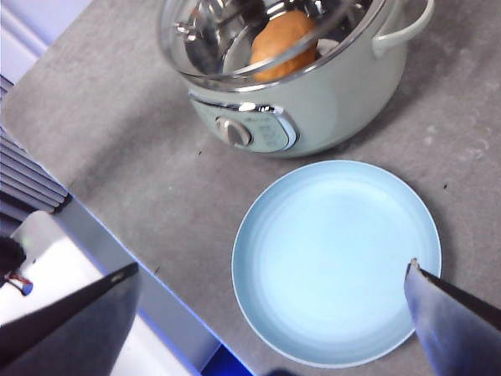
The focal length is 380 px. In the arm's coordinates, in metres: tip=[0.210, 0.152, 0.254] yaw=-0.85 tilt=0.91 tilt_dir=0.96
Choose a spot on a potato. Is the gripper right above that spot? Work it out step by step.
Potato: pixel (283, 44)
Where the gripper would land: (350, 356)
Gap right in the image ≈ -0.031 m
Gap up in the image ≈ 0.281 m
Image right, in the arm's axes = (cos(yaw), sin(yaw)) = (cos(-0.85), sin(-0.85)) = (0.660, -0.751)
Image up, in the arm's axes = (-sin(yaw), cos(yaw)) = (0.751, 0.660)
Move = gap right × image right + gap up × image up = -0.031 × (0.660, -0.751) + 0.281 × (0.751, 0.660) = (0.191, 0.209) m
Goal = tip + move = (0.210, 0.152) + (0.191, 0.209) = (0.401, 0.361) m
Length of the move = √(0.191² + 0.209²) = 0.283 m
Lined up (within 0.02 m)? 0.283 ≥ 0.02, so no
